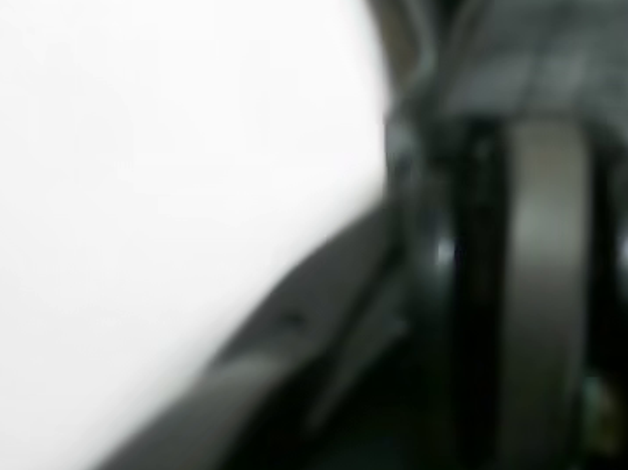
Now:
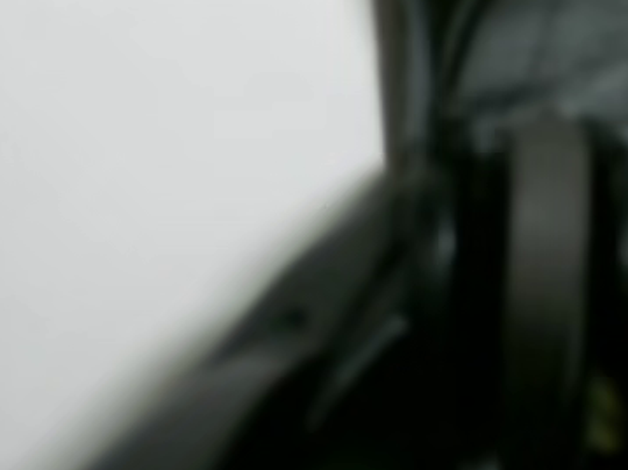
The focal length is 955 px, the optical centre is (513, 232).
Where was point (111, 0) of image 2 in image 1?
out of view
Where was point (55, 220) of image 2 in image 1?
out of view
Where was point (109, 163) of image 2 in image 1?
out of view
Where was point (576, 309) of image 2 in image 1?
on the gripper
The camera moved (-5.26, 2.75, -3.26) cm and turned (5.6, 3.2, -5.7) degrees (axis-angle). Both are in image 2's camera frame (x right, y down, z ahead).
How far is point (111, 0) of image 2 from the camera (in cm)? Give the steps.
Same point in image 1: out of view, so can't triangulate
Depth ≈ 10.6 cm
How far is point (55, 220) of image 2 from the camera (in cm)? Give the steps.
Same point in image 1: out of view, so can't triangulate
Depth ≈ 10.5 cm
